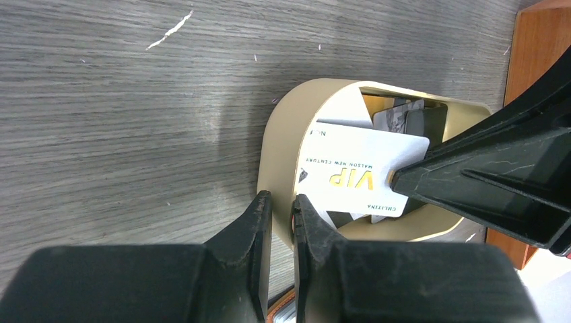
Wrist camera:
Q: The white VIP credit card, left or right of the fingertips, and how much?
A: 3.8cm right
Q: How far to go forward till I'm level with the white VIP credit card?
A: about 2.5cm
